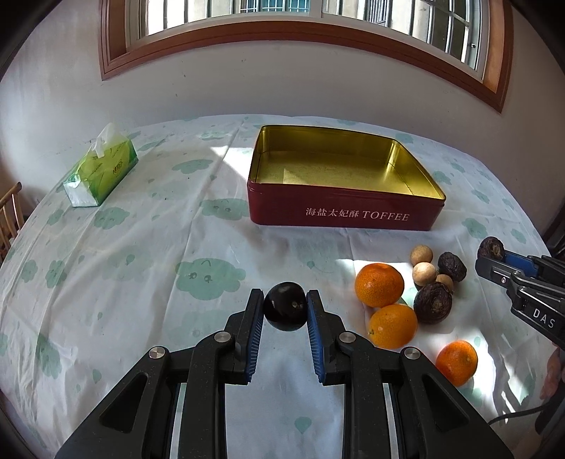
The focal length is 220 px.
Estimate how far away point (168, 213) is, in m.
0.239
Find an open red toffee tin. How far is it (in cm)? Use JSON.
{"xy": [346, 212], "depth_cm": 21.7}
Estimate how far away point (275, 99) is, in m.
0.560
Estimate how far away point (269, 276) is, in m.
0.189
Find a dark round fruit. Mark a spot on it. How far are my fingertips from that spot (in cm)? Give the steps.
Where the fingertips would meet: at (283, 295), depth: about 13.1 cm
Dark round fruit: at (285, 310), depth: about 10.7 cm
Forward = object depth - fingertip depth = 10.7 - 13.1 = -2.4 cm
Right of the fingertips: about 0.1 cm
Down from the fingertips: about 0.2 cm
Straight-line distance = sqrt(forward^2 + right^2 + down^2) = sqrt((-2.4)^2 + 0.1^2 + 0.2^2) = 2.4 cm
